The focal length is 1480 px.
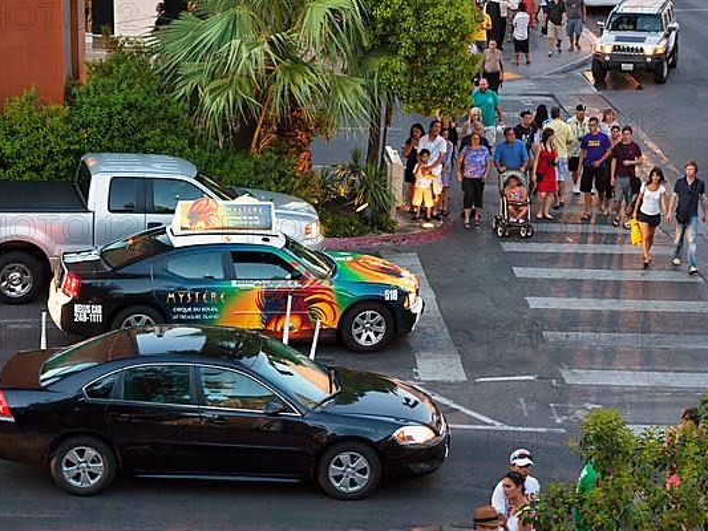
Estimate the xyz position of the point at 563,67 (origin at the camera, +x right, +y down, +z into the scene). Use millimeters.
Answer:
(5017, -4747, 35382)

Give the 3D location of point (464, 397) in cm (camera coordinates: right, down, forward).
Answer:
(118, 141, 1582)

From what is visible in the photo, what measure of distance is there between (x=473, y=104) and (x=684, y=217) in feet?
16.4

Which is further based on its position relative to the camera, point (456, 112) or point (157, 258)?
point (456, 112)

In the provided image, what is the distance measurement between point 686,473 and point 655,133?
22102mm

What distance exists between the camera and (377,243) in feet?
70.8

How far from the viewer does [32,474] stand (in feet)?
43.0

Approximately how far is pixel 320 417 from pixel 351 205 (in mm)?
10019

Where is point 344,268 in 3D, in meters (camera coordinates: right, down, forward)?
(-0.11, 0.04, 17.05)

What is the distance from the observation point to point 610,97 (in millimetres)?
32570

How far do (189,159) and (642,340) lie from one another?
7098 mm

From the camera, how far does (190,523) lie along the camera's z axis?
12311 mm

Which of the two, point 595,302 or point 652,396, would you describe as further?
point 595,302

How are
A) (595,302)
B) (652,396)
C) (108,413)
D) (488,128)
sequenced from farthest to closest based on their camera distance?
(488,128)
(595,302)
(652,396)
(108,413)

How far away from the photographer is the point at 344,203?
22562mm

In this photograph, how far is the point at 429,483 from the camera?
13.4 metres

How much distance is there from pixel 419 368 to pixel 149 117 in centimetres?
657

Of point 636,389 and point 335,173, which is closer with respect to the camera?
point 636,389

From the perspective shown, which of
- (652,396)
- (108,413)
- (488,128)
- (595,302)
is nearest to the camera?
(108,413)

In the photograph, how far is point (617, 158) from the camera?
2290 cm

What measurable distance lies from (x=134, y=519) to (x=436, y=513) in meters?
2.59

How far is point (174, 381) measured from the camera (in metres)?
12.7

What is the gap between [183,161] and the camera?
19856 mm
